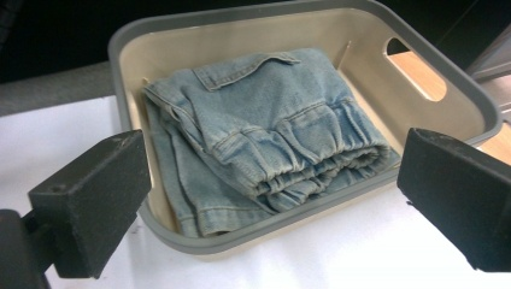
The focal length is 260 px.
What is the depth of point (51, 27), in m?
0.893
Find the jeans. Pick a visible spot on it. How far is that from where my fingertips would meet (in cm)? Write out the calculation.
Where the fingertips would meet: pixel (275, 159), depth ≈ 11.2 cm
Jeans: pixel (274, 136), depth ≈ 20.2 cm
Ahead = object depth - fingertip depth = 20.2 - 11.2 = 9.0 cm
Right of the fingertips ≈ 0.6 cm
Down from the fingertips ≈ -1.2 cm
Straight-line distance = sqrt(ahead^2 + right^2 + down^2) = sqrt(9.0^2 + 0.6^2 + (-1.2)^2) = 9.1 cm
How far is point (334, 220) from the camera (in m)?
0.231
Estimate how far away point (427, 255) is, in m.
0.222
